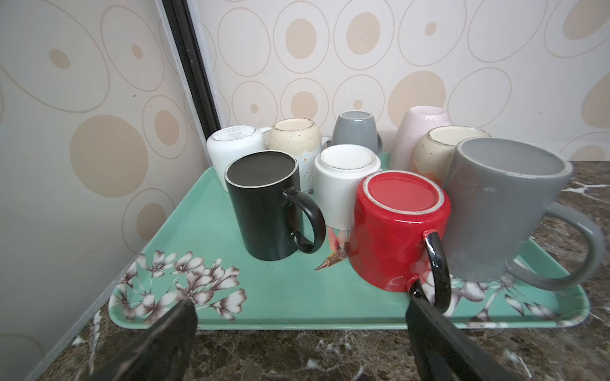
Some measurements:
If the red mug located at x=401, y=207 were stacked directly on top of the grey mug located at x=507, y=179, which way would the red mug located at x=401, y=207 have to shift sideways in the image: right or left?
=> Right
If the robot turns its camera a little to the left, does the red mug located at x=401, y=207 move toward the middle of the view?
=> No
